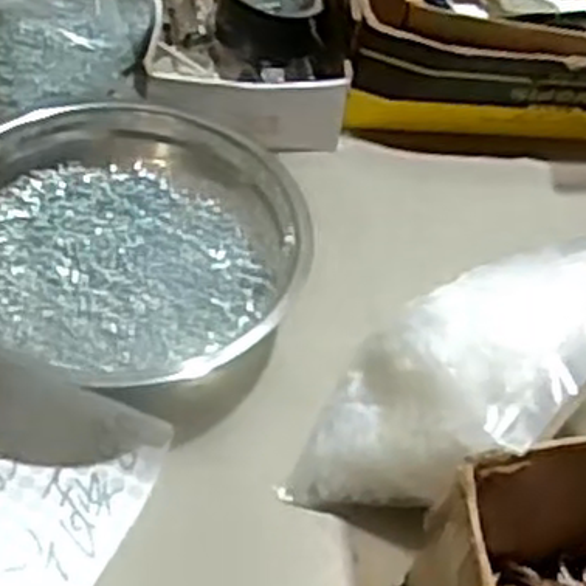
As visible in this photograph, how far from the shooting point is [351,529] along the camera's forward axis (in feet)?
2.11

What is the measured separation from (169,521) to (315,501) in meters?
0.09

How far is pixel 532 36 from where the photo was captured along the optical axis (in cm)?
80.0

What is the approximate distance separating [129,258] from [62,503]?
0.617 ft

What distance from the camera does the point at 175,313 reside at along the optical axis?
2.325 feet

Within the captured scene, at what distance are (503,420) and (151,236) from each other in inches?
13.26

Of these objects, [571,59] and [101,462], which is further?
[571,59]

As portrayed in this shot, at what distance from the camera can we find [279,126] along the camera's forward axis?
838 mm

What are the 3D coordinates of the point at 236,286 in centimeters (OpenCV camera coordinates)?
(-3.9, -0.5, 72.3)

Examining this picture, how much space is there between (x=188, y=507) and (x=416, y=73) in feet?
1.28

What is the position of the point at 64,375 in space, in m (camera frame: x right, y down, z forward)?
(-0.140, 0.050, 0.649)

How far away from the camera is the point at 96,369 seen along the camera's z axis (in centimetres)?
65.7

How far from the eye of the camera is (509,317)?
23.39 inches

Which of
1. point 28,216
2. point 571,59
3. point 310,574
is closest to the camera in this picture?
point 310,574

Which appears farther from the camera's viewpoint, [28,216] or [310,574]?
[28,216]

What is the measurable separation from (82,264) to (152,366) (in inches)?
4.15

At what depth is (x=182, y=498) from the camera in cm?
63.6

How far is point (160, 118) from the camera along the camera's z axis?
70.1 centimetres

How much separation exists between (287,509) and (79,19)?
428mm

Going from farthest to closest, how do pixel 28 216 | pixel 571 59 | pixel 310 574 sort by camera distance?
pixel 571 59
pixel 28 216
pixel 310 574

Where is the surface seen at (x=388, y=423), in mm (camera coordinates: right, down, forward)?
(56, 77, 641)

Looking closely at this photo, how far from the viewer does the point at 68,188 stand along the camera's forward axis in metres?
0.77

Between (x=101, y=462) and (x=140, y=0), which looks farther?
(x=140, y=0)
